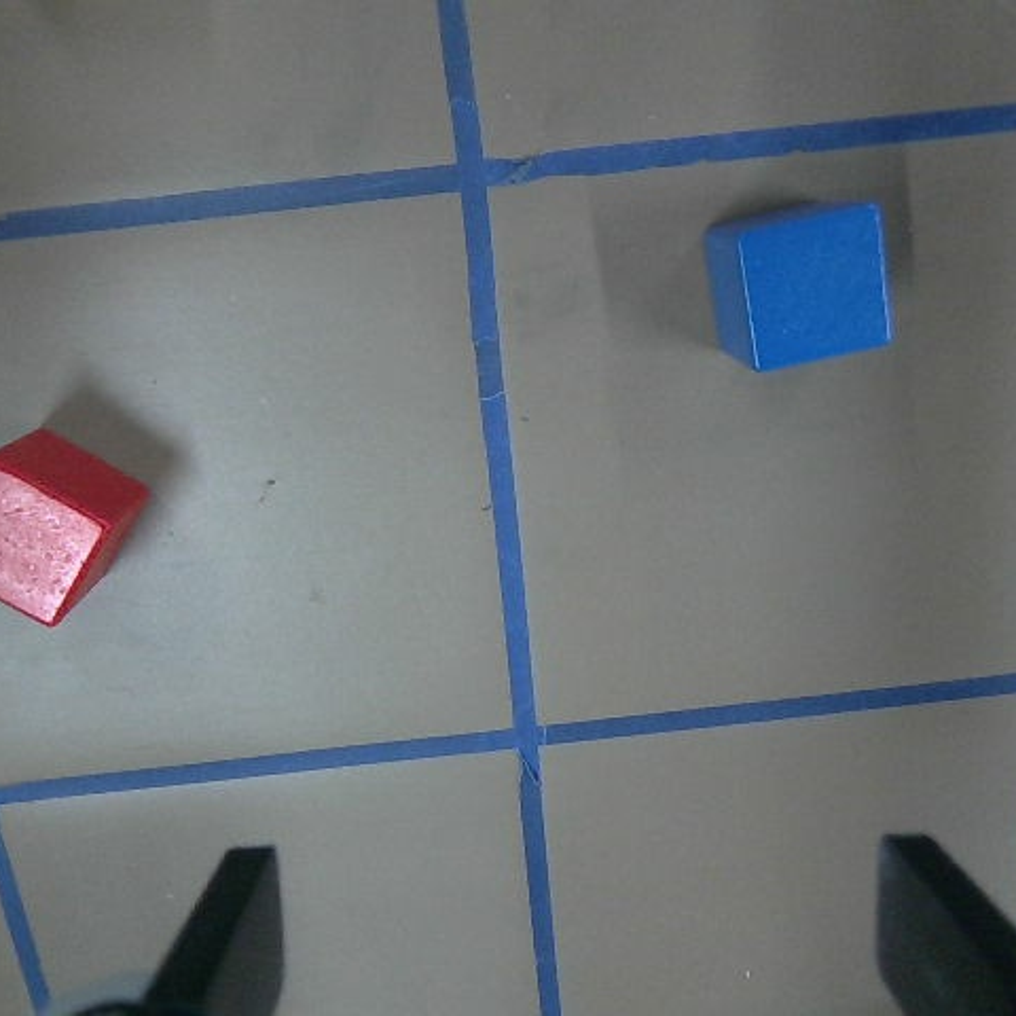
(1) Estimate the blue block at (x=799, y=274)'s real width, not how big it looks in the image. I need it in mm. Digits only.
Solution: 61
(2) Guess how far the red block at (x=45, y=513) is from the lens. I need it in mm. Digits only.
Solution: 355
